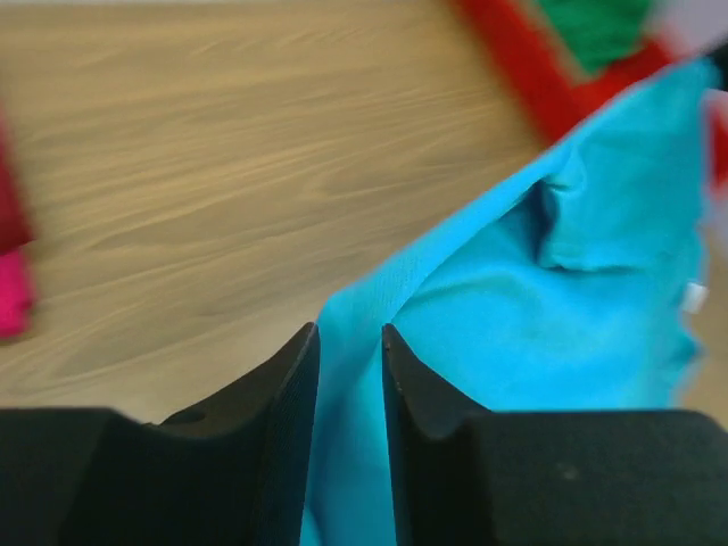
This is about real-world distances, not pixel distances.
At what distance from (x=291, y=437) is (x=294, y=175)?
0.327m

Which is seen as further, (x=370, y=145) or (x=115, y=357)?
(x=370, y=145)

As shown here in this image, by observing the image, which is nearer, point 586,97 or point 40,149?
point 40,149

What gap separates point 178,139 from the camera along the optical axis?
36.5 centimetres

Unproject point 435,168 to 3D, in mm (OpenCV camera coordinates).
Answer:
(71, -114, 464)

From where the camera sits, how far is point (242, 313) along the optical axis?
33.3 centimetres

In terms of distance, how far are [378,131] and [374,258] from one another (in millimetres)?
144

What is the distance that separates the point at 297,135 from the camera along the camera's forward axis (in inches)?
16.23

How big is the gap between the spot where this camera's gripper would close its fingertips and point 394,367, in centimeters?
4.7

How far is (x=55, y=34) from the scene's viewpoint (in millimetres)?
358

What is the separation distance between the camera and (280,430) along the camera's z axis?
8.5 centimetres

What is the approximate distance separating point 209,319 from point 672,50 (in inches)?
29.14

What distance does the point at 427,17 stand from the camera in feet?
1.822

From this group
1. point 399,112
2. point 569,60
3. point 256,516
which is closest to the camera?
point 256,516

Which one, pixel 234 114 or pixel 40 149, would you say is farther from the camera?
pixel 234 114

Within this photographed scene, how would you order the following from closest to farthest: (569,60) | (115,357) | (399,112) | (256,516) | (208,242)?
(256,516) < (115,357) < (208,242) < (399,112) < (569,60)

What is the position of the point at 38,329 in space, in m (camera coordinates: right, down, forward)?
(-0.209, 0.032, 0.280)

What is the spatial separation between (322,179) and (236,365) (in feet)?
0.603

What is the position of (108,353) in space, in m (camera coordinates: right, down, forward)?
(-0.170, 0.049, 0.290)

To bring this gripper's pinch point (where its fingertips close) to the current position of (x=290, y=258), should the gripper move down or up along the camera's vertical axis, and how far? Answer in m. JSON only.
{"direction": "up", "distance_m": 0.035}

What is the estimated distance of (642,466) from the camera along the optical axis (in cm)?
3.1

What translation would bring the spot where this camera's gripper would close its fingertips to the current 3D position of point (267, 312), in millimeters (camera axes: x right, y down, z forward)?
(-69, 7, 192)

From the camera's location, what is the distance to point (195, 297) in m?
0.324

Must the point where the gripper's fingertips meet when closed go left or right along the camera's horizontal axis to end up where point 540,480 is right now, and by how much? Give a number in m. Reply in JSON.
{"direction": "right", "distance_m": 0.018}

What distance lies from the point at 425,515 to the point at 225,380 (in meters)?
0.275

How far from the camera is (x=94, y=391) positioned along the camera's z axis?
27.9 cm

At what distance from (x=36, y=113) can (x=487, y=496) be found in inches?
16.35
